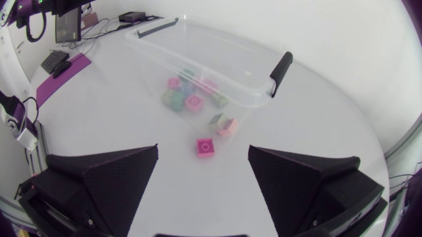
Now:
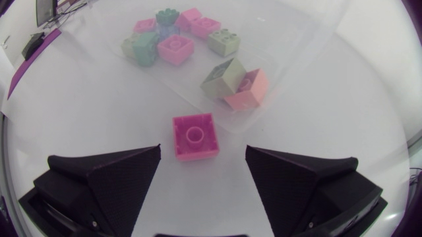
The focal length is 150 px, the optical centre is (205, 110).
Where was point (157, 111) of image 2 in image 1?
[186, 136]
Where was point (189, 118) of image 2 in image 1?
[203, 140]
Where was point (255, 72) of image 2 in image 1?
[232, 120]
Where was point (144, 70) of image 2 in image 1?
[176, 113]
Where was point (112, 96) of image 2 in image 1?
[160, 127]
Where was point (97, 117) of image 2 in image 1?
[152, 137]
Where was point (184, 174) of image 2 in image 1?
[200, 164]
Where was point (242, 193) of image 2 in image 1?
[225, 173]
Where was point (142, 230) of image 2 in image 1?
[178, 190]
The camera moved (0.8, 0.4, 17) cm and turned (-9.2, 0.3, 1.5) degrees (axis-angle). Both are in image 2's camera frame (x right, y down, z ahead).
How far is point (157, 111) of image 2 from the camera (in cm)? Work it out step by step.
In image 1: (186, 136)
Lens distortion: small
Without the rotation = (186, 136) rotated by (9.2, -0.3, -1.5) degrees = (186, 112)
Disparity in x = 186 - 157 = 29 px
Pixels from centre = 186 - 205 = -19 px
Depth = (focal length * move right - pixels from centre * move ahead) / disparity = (150 * 0.8 - (-19) * 17) / 29 = (120 - (-323)) / 29 = 443 / 29 = 15.3 cm
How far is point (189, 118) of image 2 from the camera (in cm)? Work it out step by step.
In image 1: (203, 140)
Lens distortion: small
Without the rotation = (203, 140) rotated by (9.2, -0.3, -1.5) degrees = (203, 116)
Disparity in x = 203 - 189 = 14 px
Pixels from centre = 203 - 205 = -2 px
Depth = (focal length * move right - pixels from centre * move ahead) / disparity = (150 * 0.8 - (-2) * 17) / 14 = (120 - (-34)) / 14 = 154 / 14 = 11.0 cm
